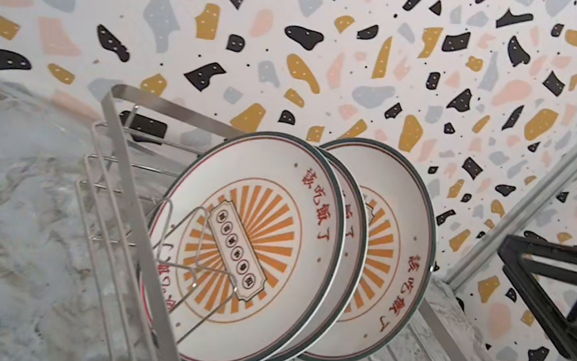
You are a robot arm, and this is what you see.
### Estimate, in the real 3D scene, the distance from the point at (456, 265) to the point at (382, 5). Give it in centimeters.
~56.3 centimeters

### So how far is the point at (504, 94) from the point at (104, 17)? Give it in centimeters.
~57.4 centimeters

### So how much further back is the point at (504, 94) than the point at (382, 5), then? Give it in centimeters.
~12.9 centimeters

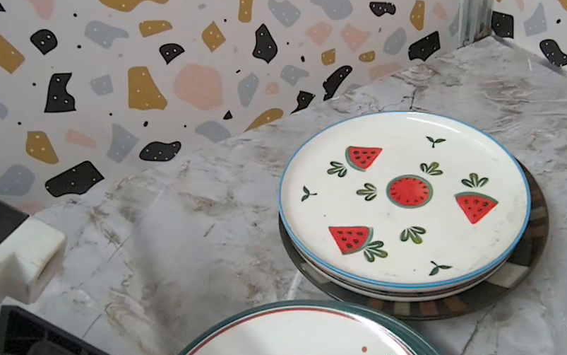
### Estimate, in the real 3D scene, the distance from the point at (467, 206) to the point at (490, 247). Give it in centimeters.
~4.7 centimeters

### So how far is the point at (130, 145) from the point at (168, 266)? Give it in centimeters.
~22.2 centimeters

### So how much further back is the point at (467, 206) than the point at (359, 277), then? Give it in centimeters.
~5.4 centimeters

